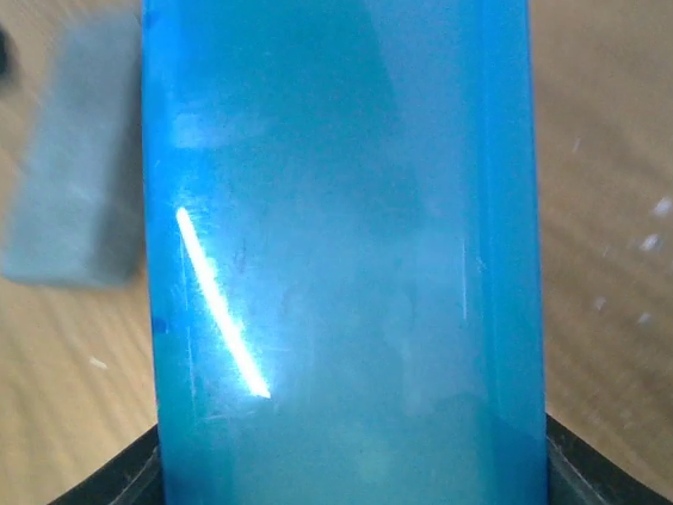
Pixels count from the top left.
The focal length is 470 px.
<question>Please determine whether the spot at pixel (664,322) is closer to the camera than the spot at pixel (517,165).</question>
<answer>no</answer>
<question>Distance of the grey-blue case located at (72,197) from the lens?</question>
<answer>approximately 9.3 in</answer>
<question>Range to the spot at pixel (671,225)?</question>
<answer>approximately 6.6 in</answer>
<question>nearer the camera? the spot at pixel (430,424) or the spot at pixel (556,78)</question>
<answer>the spot at pixel (430,424)</answer>
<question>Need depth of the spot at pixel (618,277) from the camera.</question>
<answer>approximately 6.7 in</answer>
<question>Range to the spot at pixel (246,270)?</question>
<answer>approximately 2.5 in</answer>
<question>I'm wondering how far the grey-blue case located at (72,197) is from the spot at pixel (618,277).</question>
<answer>approximately 9.8 in</answer>
